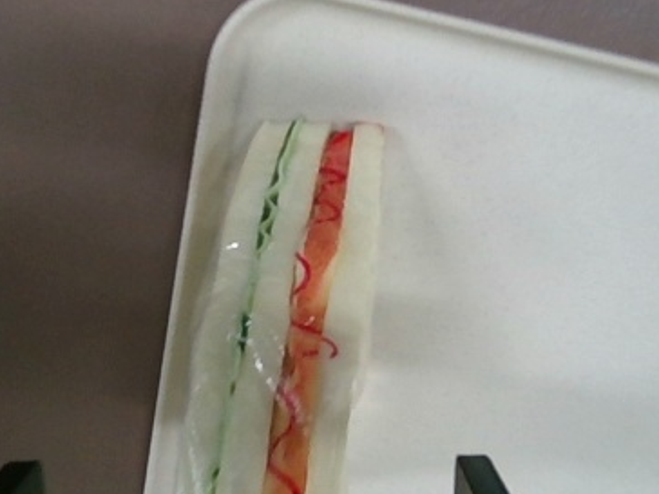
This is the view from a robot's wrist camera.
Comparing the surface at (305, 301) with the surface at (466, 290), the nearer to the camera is the surface at (305, 301).
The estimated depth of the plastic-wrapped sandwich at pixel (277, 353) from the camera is 21 centimetres.
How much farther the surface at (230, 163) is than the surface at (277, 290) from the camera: 4 centimetres.
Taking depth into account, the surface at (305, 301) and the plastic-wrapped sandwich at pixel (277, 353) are 2 centimetres apart.
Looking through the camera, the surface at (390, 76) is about 25 centimetres away.
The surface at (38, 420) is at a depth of 32 centimetres.
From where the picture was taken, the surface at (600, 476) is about 29 centimetres away.
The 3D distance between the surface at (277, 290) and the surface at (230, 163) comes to 6 centimetres.
